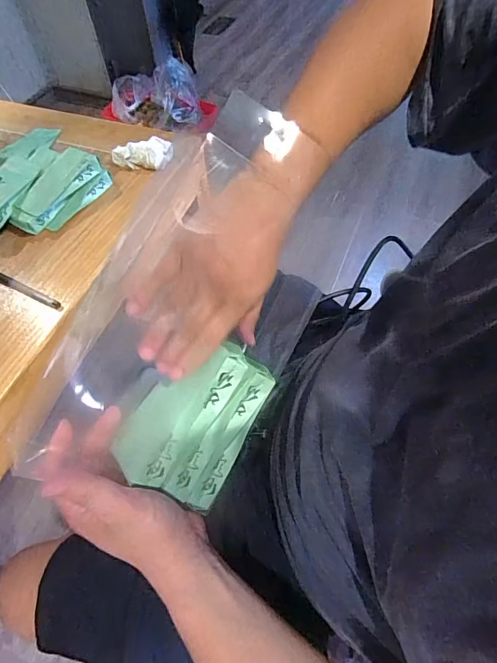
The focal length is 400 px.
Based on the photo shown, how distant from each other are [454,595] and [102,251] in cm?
53.4

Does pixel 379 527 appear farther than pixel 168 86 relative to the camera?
No

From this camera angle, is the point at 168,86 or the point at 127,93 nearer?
the point at 168,86

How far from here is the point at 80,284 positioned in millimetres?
534

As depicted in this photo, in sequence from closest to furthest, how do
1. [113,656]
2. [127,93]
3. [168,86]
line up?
[113,656] < [168,86] < [127,93]

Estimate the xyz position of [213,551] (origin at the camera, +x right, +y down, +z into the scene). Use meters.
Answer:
(-0.028, 0.174, 0.328)

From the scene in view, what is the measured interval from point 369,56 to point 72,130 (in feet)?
2.059

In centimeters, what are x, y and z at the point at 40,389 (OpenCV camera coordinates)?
(-25.6, 7.0, 49.6)

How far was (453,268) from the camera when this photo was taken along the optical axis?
27.3 centimetres

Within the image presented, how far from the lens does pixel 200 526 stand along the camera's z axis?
34.0 cm

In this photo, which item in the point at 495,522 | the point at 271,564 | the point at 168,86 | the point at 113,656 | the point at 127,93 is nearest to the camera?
the point at 495,522

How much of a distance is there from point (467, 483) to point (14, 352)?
18.89 inches

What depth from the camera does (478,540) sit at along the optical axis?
0.184 meters

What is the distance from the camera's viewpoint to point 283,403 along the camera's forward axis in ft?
1.367

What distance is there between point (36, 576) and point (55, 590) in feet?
0.095

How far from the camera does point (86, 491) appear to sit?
27.5cm

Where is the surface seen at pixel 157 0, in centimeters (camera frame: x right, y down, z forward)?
(-47.2, -171.0, 200.9)

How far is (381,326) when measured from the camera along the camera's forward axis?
35.6 cm

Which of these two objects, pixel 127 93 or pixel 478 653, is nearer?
pixel 478 653

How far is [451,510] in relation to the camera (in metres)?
0.204

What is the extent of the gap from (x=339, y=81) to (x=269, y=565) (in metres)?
0.453

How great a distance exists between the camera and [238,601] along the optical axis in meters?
0.302

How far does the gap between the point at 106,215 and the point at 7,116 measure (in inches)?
16.95
